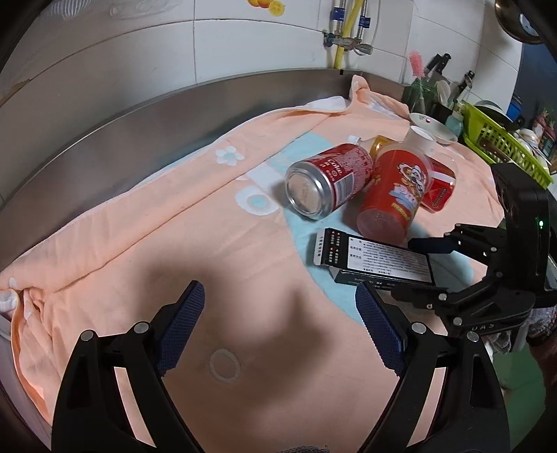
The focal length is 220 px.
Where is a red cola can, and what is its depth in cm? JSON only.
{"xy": [327, 181], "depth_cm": 19.3}
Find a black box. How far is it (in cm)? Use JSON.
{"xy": [374, 260], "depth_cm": 19.0}
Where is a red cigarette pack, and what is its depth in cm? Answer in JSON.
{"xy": [441, 189], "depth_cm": 23.6}
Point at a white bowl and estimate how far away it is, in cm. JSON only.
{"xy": [433, 127], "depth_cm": 54.3}
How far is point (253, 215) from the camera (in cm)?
24.0
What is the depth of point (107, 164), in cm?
19.4
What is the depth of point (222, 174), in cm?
27.1
